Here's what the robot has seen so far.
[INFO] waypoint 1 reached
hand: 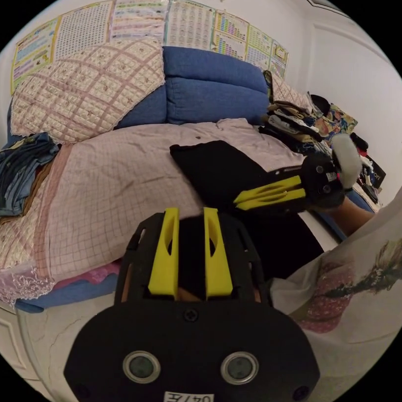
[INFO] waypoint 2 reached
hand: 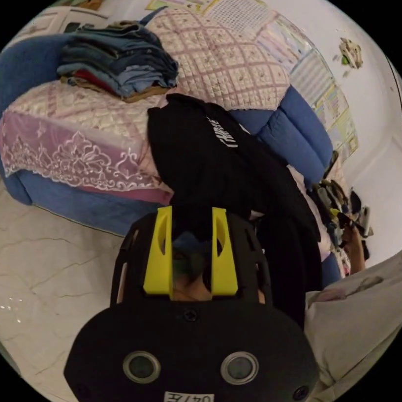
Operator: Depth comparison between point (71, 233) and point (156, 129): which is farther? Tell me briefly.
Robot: point (71, 233)
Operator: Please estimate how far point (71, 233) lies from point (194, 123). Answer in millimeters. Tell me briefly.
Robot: Roughly 1202 mm in a straight line.
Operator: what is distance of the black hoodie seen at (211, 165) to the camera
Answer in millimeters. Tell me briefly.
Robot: That's 484 mm.
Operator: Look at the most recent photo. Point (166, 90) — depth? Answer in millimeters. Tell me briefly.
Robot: The depth is 826 mm.
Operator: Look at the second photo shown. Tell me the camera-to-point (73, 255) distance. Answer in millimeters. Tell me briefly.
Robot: Looks like 712 mm.
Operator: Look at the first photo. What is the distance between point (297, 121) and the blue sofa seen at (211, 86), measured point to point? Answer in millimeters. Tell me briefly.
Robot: Approximately 969 mm.
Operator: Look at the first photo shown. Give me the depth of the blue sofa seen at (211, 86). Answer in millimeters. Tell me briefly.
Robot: Estimated at 1221 mm.
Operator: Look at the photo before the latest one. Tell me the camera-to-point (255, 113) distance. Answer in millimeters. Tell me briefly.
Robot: Maybe 1616 mm.
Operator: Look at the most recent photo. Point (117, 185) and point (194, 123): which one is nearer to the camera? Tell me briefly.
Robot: Point (117, 185), it seems.
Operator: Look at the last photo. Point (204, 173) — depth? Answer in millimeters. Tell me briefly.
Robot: The depth is 449 mm.
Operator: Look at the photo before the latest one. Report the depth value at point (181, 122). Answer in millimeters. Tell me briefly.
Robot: Depth: 1301 mm.
